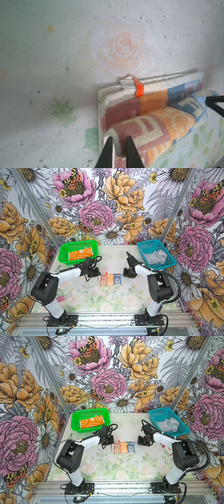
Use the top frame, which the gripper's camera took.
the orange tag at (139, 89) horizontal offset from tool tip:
right by 0.03 metres
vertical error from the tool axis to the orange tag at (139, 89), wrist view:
up by 0.02 metres
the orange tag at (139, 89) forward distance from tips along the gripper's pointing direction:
0.06 metres
